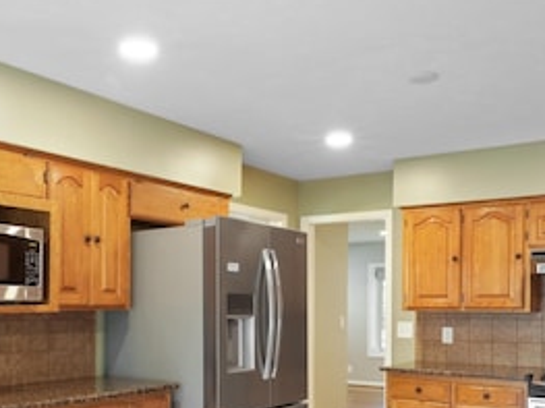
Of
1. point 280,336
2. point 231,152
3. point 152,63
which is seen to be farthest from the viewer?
point 231,152

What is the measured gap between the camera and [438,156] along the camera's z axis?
16.7 feet

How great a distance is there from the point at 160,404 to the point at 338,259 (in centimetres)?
337

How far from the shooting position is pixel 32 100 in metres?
3.38

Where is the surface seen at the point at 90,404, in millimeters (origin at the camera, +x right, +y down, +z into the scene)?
(-845, 929, 3050)

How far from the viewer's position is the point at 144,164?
4.01 metres

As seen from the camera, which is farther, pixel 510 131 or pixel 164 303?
pixel 510 131

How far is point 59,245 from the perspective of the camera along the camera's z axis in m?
3.35

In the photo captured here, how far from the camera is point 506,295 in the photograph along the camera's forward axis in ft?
15.3

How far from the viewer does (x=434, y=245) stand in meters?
4.97

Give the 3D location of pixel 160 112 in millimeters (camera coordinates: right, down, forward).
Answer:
(-657, -517, 4081)

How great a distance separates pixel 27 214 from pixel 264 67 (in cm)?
131

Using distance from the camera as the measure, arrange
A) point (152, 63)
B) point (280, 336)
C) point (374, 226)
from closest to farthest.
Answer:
point (152, 63) < point (280, 336) < point (374, 226)

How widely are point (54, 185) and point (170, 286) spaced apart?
808 mm

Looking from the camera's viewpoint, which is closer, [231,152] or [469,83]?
[469,83]

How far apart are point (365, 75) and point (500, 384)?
2145mm

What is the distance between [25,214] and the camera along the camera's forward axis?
3.17 m

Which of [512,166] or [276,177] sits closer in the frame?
[512,166]

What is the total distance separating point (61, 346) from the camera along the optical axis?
3682 mm

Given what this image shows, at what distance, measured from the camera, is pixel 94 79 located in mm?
3501

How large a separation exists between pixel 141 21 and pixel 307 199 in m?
3.44

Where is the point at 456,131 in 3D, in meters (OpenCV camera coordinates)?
(1.15, -0.44, 4.52)

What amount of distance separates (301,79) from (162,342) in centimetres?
157
